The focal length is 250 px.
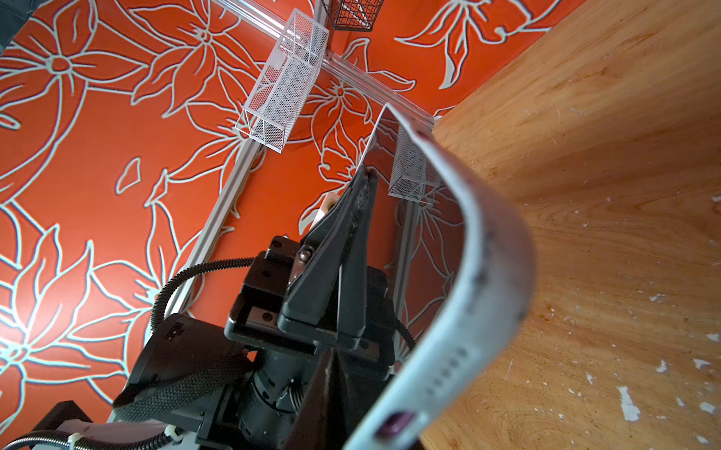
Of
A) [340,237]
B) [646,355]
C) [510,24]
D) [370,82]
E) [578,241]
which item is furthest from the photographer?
[370,82]

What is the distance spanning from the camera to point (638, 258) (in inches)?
7.99

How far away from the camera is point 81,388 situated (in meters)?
0.501

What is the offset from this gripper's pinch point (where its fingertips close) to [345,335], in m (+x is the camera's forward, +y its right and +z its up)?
(0.042, -0.003, -0.009)

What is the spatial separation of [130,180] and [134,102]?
171mm

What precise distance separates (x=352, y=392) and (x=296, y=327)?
0.071 m

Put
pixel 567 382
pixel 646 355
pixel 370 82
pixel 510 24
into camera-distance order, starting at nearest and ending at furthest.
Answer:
pixel 646 355 < pixel 567 382 < pixel 510 24 < pixel 370 82

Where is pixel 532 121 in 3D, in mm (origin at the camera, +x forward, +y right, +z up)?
(375, 268, 135)

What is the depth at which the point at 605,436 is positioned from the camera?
0.593 feet

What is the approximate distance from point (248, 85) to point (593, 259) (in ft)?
2.428

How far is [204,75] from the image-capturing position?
2.057 feet

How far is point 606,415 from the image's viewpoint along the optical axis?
0.184 m

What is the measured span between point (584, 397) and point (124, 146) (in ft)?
2.730

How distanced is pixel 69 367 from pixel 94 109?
1.659 feet

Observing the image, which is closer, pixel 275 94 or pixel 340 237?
pixel 340 237

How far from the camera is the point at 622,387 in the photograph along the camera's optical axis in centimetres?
18.3

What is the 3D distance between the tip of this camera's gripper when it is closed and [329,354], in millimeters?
11

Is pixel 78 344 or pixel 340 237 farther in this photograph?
pixel 78 344

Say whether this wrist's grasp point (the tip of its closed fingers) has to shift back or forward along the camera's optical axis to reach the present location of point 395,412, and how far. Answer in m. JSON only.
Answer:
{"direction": "back", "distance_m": 0.044}

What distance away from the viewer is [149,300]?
54.6 centimetres

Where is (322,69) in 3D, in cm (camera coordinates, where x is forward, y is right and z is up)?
(71.9, -8.7, 39.5)

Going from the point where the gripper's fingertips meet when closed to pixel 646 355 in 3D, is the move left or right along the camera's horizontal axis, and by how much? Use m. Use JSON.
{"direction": "right", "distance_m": 0.209}

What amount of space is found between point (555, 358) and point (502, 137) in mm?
324

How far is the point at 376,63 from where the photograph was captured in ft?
2.219

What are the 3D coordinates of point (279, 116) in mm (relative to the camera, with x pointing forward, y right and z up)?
(523, -150, 197)

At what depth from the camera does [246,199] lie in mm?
627

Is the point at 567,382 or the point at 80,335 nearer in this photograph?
the point at 567,382
